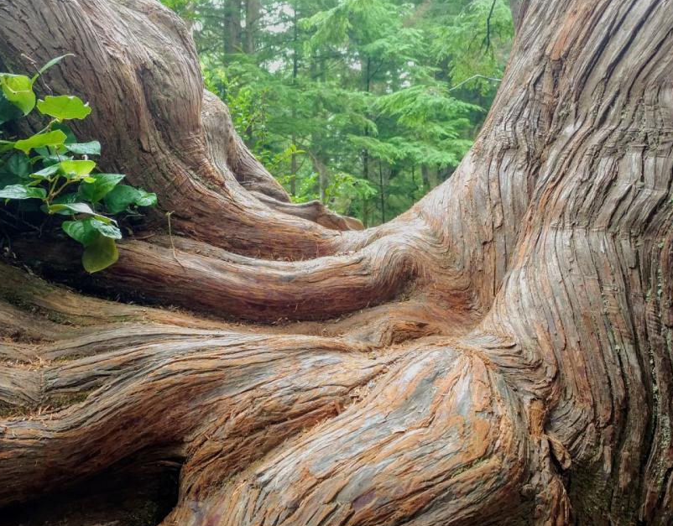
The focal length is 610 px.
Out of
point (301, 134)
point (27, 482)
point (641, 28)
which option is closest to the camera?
point (27, 482)

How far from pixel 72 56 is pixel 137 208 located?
0.66m

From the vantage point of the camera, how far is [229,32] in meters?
12.7

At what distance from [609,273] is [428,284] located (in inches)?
34.0

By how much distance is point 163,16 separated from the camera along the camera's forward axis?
3089mm

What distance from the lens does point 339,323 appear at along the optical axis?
265cm

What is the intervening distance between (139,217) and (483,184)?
64.1 inches

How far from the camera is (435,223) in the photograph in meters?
3.09

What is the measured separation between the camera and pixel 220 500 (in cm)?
171

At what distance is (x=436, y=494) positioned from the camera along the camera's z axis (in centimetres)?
158

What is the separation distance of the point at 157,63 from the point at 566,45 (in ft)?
6.22

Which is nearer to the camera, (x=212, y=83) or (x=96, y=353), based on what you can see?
(x=96, y=353)

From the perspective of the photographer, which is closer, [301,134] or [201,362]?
[201,362]

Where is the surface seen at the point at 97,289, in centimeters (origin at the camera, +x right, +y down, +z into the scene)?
(-97, 11, 243)

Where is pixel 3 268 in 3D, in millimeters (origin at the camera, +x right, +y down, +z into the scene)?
(-1237, 19, 2217)

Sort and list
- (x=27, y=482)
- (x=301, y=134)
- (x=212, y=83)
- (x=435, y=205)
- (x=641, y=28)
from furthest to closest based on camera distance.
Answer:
(x=301, y=134)
(x=212, y=83)
(x=435, y=205)
(x=641, y=28)
(x=27, y=482)

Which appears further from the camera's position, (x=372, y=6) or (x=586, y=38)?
(x=372, y=6)

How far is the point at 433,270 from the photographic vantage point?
2875mm

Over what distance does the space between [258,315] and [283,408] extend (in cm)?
78

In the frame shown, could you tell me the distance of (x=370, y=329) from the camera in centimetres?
253

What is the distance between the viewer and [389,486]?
1595 mm

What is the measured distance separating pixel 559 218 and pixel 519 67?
113cm

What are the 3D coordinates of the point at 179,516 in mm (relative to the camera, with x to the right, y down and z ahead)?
(-459, 738, 1753)
